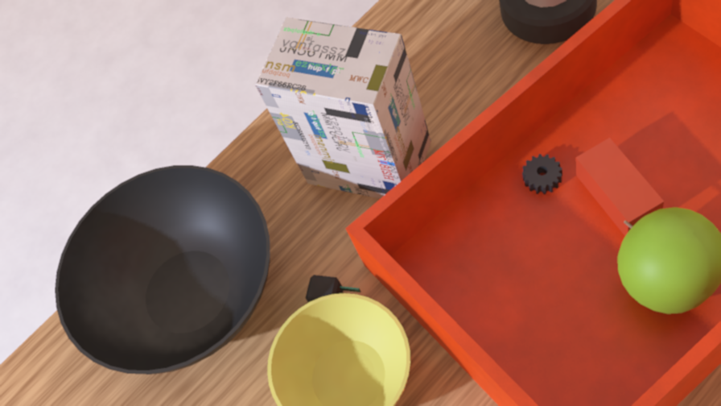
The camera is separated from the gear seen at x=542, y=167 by thirty-two inches.
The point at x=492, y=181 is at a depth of thirty-two inches.
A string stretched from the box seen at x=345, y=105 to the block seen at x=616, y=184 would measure nine inches.
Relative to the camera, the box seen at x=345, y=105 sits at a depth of twenty-eight inches.
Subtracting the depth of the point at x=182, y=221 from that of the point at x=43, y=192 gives thirty-eight inches.
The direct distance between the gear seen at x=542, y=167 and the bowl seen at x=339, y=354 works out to nine inches.
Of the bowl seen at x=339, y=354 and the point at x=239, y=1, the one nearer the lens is the bowl seen at x=339, y=354.
